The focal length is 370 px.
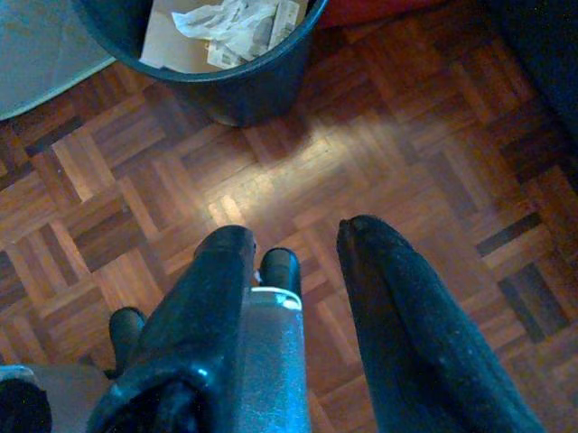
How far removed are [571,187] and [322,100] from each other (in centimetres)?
47.0

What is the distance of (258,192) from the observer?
2.226 ft

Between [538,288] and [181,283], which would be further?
[538,288]

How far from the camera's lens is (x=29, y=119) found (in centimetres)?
68.4

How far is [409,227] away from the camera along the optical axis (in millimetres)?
663

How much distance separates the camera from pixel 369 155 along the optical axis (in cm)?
66.7

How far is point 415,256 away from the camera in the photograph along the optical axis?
0.07 meters

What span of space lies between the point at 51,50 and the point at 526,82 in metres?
0.85

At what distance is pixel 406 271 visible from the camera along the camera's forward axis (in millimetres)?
67

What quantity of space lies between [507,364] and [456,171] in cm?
35.6

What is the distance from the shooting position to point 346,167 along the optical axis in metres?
0.67

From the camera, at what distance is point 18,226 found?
69.9 centimetres

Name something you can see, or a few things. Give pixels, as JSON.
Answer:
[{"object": "bin", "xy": [243, 86]}]

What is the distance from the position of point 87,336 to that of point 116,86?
1.561 feet

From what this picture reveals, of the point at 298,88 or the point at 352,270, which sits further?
the point at 298,88

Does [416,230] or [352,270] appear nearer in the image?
[352,270]

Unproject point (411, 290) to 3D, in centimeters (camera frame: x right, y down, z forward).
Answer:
(2.1, 1.3, 6.2)

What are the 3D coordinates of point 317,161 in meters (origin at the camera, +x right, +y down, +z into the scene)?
(0.053, -0.098, 0.674)
